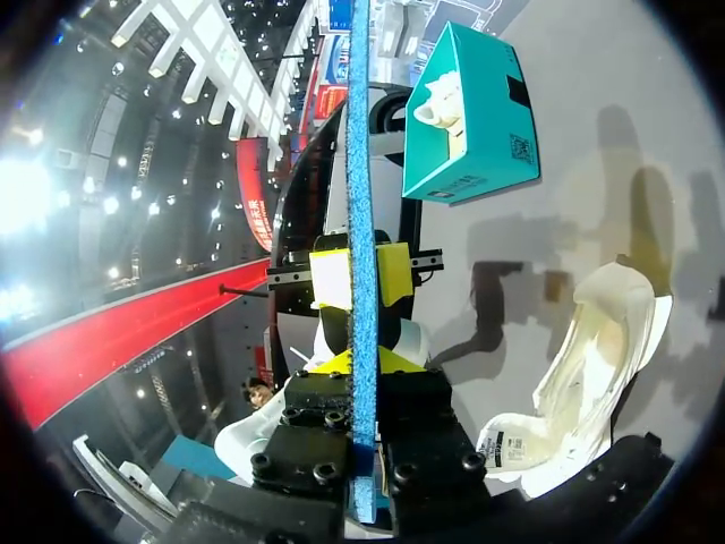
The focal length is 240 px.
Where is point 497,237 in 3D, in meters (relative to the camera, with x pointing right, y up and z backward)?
(0.249, 0.046, -0.413)

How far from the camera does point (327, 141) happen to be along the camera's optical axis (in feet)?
8.049

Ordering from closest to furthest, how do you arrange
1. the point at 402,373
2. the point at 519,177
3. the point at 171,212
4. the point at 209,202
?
the point at 402,373 → the point at 519,177 → the point at 171,212 → the point at 209,202

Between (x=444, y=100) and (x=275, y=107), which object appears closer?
(x=444, y=100)

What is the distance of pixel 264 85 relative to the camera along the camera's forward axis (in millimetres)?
5383

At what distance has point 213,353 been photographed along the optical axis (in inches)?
208.27

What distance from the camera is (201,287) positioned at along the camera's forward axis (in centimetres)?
490.7

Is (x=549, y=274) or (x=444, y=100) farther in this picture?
(x=444, y=100)

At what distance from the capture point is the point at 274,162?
5735 mm

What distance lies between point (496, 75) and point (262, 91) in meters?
7.828

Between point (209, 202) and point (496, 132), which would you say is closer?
point (496, 132)

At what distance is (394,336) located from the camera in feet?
0.652

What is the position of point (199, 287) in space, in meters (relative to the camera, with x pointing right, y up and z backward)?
(-4.146, -0.644, -4.873)

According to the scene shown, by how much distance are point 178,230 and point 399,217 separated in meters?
5.027

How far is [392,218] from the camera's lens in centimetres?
264.1

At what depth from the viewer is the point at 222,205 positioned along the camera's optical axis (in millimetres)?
5379

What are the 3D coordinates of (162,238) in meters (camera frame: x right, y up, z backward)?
(-4.565, 0.503, -3.885)

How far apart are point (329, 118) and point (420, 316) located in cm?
249.2

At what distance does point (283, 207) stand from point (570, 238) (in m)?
2.541

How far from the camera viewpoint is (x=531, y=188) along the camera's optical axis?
0.308m

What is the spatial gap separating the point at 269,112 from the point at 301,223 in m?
5.418

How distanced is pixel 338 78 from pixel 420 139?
7.018 m

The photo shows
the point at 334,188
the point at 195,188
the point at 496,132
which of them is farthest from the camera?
the point at 195,188
